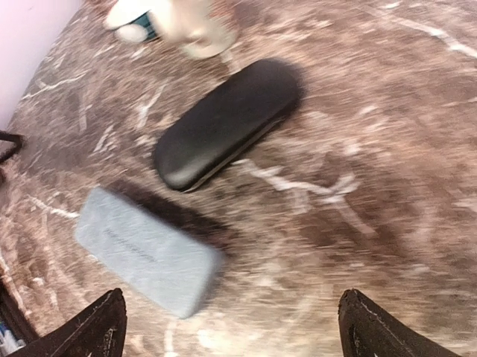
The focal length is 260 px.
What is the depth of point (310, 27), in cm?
25.7
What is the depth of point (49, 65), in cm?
45.6
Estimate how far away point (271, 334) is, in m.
0.19
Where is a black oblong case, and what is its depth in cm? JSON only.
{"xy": [237, 113], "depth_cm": 21.1}
